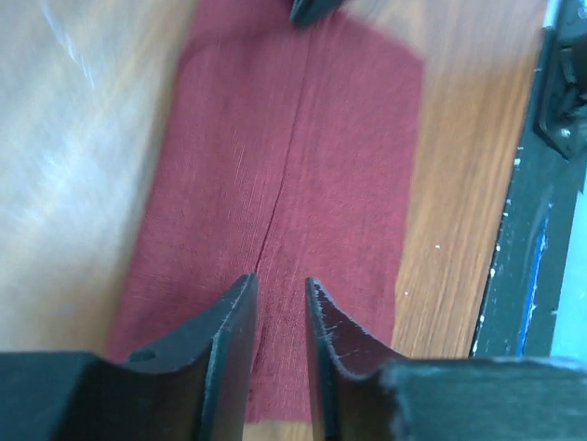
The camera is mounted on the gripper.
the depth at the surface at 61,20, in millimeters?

That's 162 millimeters.

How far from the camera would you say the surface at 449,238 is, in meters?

I'd estimate 0.288 meters.

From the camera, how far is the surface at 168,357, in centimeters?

I'd say 7.0 centimeters.

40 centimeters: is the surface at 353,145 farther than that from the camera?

nope

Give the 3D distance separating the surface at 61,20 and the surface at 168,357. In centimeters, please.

That's roughly 16.7 centimeters.

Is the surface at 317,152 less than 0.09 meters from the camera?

nope

